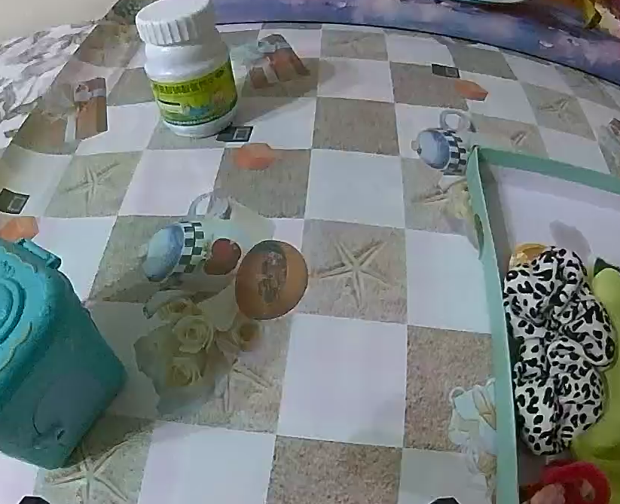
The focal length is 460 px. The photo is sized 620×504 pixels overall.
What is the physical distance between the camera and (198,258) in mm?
268

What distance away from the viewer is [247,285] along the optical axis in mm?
256

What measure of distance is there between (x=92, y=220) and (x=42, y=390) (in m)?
0.163

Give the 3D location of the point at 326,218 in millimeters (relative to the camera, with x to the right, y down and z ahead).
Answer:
(10, -21, 285)

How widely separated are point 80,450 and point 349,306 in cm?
16.1

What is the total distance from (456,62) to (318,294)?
0.293 meters

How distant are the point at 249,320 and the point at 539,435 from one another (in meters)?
0.158

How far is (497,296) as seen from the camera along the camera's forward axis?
22.6 centimetres

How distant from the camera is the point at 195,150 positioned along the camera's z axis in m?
0.328

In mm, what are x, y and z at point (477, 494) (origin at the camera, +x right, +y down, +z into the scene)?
(84, 108, 187)

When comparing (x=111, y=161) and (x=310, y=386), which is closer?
(x=310, y=386)

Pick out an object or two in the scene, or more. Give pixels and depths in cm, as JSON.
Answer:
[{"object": "white pill bottle", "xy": [186, 68], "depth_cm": 28.4}, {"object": "shallow teal-rimmed tray", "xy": [484, 211], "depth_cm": 25.9}, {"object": "leopard-print scrunchie", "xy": [559, 346], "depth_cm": 19.8}]

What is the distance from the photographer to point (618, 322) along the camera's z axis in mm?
207

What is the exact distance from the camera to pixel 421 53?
41.0cm

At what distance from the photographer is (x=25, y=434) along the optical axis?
153 millimetres

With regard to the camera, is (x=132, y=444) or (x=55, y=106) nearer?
(x=132, y=444)

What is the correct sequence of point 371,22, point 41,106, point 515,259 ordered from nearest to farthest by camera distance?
1. point 515,259
2. point 41,106
3. point 371,22

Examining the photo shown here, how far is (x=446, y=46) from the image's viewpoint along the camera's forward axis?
1.395 feet
